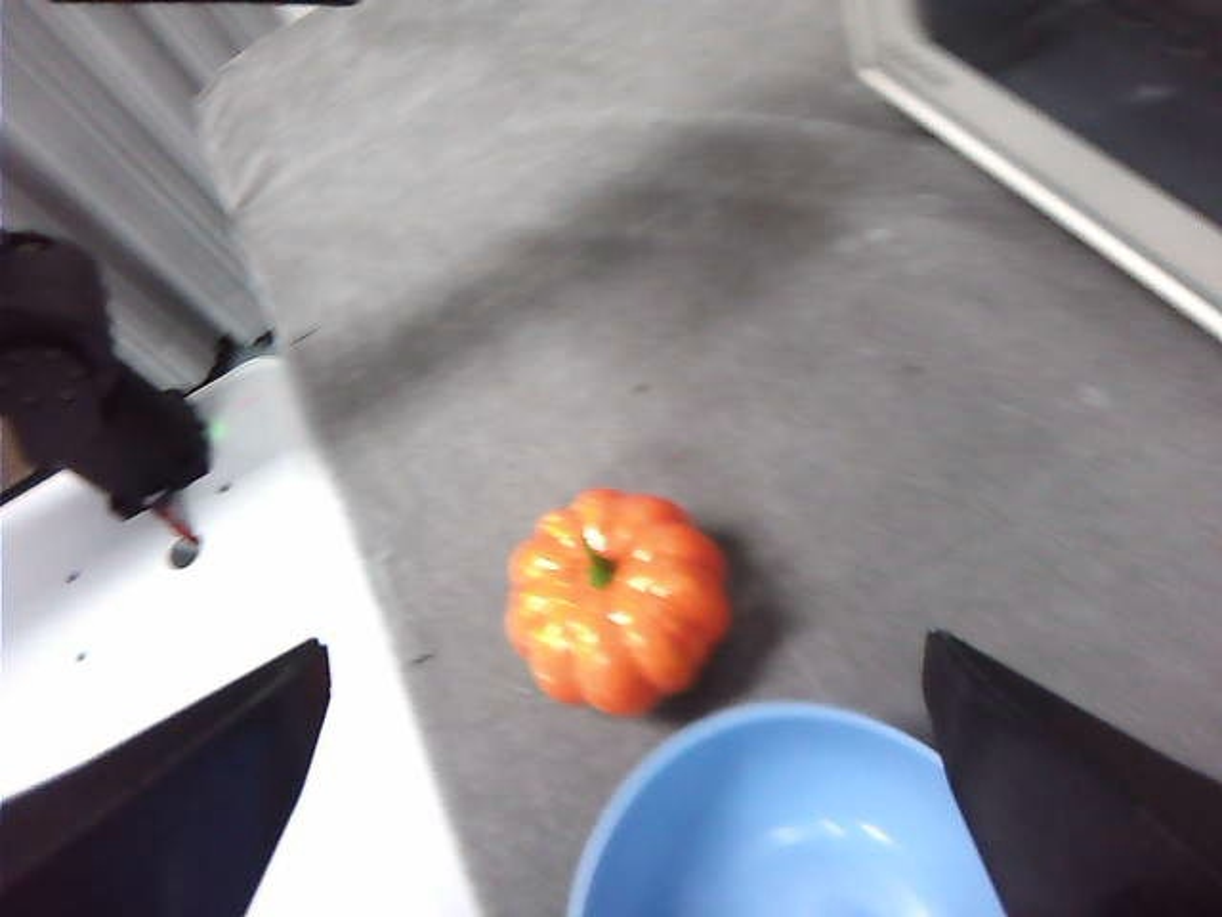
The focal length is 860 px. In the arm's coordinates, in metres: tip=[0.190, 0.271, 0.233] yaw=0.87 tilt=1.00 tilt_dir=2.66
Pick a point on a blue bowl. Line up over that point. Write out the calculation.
Blue bowl: at (774, 810)
Where the gripper would land: (823, 882)
Offset right in the image ≈ -0.012 m
Offset up in the image ≈ 0.020 m
Image right, in the arm's axes = (cos(yaw), sin(yaw)) = (cos(0.87), sin(0.87)) = (0.645, 0.764)
Image up, in the arm's axes = (-sin(yaw), cos(yaw)) = (-0.764, 0.645)
Move = offset right × image right + offset up × image up = -0.012 × (0.645, 0.764) + 0.020 × (-0.764, 0.645) = (-0.023, 0.004) m
Goal = tip + move = (0.190, 0.271) + (-0.023, 0.004) = (0.167, 0.275) m
Distance to move = √((-0.023)² + 0.004²) = 0.023 m
Lined up already (within 0.02 m)? 0.023 ≥ 0.02, so no
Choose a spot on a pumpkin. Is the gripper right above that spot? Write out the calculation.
Pumpkin: at (617, 616)
Where the gripper would land: (823, 882)
Offset right in the image ≈ -0.054 m
Offset up in the image ≈ 0.078 m
Image right, in the arm's axes = (cos(yaw), sin(yaw)) = (cos(0.87), sin(0.87)) = (0.645, 0.764)
Image up, in the arm's axes = (-sin(yaw), cos(yaw)) = (-0.764, 0.645)
Move = offset right × image right + offset up × image up = -0.054 × (0.645, 0.764) + 0.078 × (-0.764, 0.645) = (-0.094, 0.009) m
Goal = tip + move = (0.190, 0.271) + (-0.094, 0.009) = (0.096, 0.280) m
Distance to move = √((-0.094)² + 0.009²) = 0.094 m
Lined up (within 0.02 m)? 0.094 ≥ 0.02, so no
